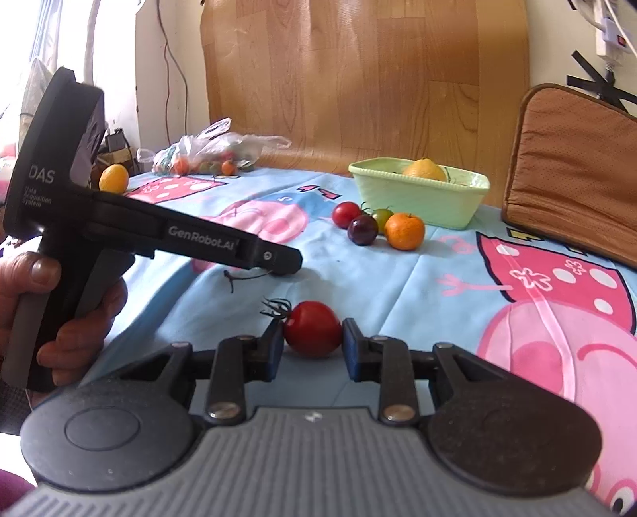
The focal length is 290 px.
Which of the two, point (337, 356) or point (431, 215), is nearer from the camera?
point (337, 356)

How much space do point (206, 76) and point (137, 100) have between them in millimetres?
217

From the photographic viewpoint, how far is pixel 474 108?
399 millimetres

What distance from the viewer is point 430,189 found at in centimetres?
29.1

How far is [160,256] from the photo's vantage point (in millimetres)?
258

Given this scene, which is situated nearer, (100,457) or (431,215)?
(100,457)

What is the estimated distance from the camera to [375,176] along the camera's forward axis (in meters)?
0.317

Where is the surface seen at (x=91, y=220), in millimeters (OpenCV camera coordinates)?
(-90, -14, 98)

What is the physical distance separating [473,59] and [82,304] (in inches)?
22.14

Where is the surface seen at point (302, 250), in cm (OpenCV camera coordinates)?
(-0.7, -0.4, 26.3)

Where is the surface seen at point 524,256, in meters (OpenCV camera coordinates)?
(0.218, 0.002, 0.246)

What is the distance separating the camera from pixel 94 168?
0.656 m

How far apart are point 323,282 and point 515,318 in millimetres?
143

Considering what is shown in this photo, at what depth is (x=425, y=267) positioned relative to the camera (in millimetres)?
232

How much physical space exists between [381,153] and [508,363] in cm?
47.8

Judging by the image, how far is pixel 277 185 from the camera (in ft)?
1.540

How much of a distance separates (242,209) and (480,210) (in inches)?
13.26

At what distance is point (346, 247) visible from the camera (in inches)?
10.54

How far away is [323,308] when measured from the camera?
0.142 metres

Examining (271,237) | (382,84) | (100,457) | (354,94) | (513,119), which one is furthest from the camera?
(354,94)

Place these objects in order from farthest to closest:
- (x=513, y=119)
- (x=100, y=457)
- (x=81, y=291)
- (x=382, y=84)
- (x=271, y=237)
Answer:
1. (x=382, y=84)
2. (x=513, y=119)
3. (x=271, y=237)
4. (x=81, y=291)
5. (x=100, y=457)

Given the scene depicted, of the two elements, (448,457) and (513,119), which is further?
(513,119)

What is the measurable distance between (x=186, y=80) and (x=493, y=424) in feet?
3.180
